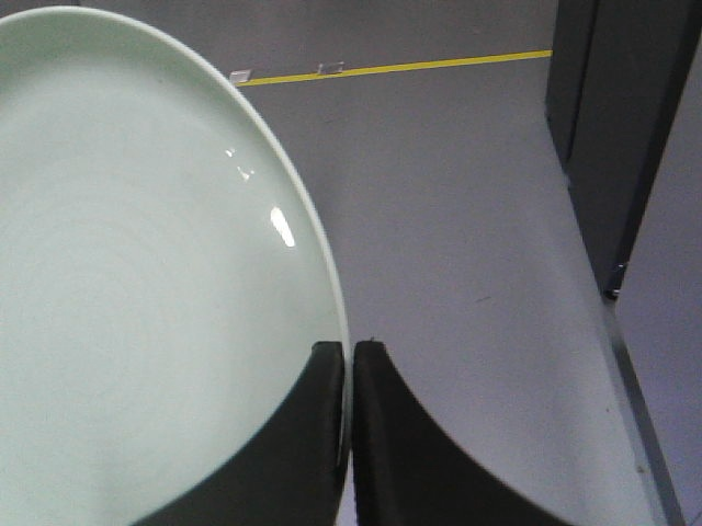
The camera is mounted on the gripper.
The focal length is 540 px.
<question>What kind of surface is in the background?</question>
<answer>A plain grey floor</answer>
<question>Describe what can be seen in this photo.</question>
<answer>A pale, smooth, rounded dish-like object fills the left side of the view, with dark gripper fingers at its edge near the bottom. Behind it is a plain grey floor with a yellow line running across it near the top. A dark upright structure stands on the right.</answer>
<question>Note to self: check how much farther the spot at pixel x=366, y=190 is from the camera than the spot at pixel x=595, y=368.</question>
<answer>about 606 mm</answer>
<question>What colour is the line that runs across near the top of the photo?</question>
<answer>The line is yellow.</answer>
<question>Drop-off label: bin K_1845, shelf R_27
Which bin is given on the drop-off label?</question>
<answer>K_1845</answer>
